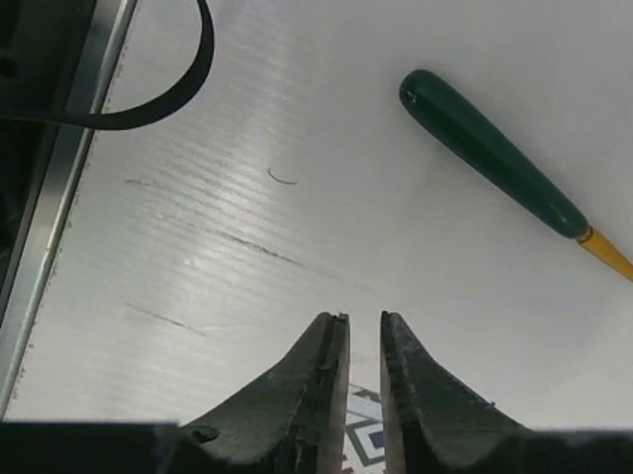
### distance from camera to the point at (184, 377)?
That's 23 centimeters.

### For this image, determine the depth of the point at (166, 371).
The point at (166, 371) sits about 23 centimeters away.

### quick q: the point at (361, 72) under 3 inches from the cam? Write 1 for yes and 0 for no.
0

